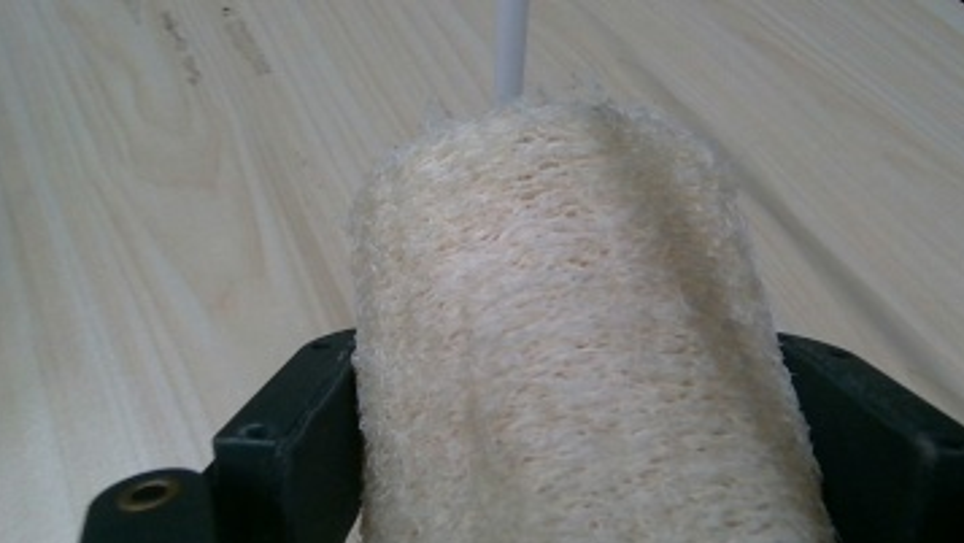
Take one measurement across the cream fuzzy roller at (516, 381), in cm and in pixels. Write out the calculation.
Actual size ≈ 5.7 cm
Opposite edges: (359, 386), (783, 373)
Size in pixels = √((783 - 359)² + (386 - 373)²) = 424 px
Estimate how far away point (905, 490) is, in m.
0.066
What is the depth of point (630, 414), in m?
0.065
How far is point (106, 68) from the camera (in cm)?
23.8
